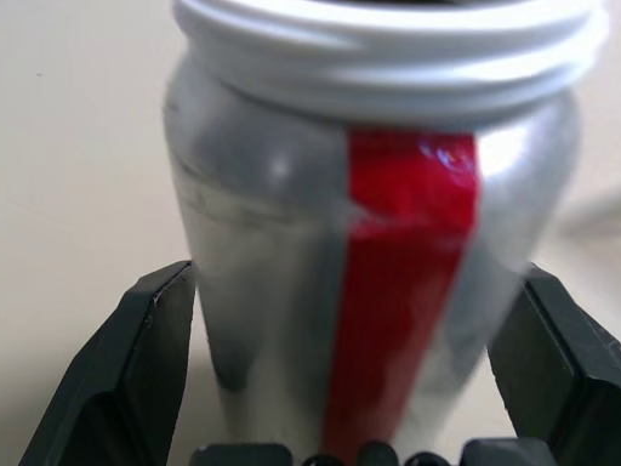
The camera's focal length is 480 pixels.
Input: Find the depth of the spot at (136, 384). In metres, please. Roughly is fine.
Output: 0.08 meters
Input: Could you tell me how far apart the spot at (138, 307) and the spot at (619, 464) really are in metres? Roughly is fine.
Output: 0.09 meters
Input: The spot at (154, 454) is how far from the camera in metres? Roughly is fine.
Output: 0.08 meters
